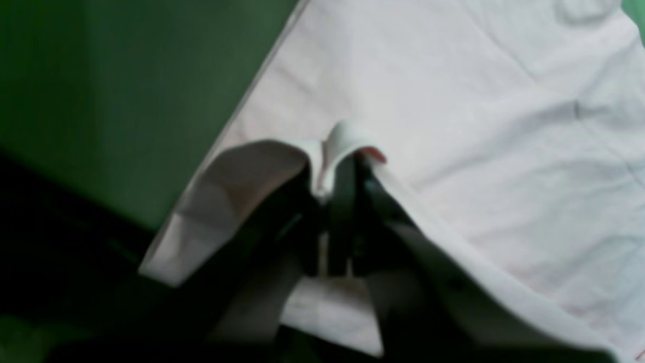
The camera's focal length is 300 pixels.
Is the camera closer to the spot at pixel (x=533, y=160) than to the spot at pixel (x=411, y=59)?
no
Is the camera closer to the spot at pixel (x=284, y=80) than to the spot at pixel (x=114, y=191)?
no
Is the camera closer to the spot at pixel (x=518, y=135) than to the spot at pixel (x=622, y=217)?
yes
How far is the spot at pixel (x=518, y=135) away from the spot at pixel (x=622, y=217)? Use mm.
170 millimetres
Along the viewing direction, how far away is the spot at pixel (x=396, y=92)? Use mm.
194 millimetres
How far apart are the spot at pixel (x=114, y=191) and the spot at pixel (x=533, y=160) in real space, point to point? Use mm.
288 millimetres
